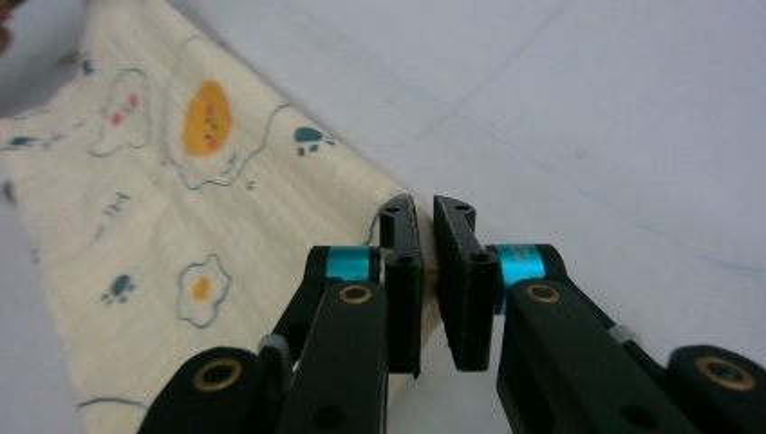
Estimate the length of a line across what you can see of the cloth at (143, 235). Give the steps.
Physical span ≈ 15.0 cm
Endpoints: (63, 340), (264, 81)
Span in pixels = sqrt((264 - 63)^2 + (340 - 81)^2) = 328 px
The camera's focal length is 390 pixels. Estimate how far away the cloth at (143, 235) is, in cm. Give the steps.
Depth = focal length * physical span / span in pixels = 390 * 15.0 / 328 = 17.8 cm
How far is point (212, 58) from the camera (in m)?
0.222
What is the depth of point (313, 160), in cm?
16.7
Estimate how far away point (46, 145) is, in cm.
24.7
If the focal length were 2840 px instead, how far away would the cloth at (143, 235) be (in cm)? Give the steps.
Depth = focal length * physical span / span in pixels = 2840 * 15.0 / 328 = 129.9 cm
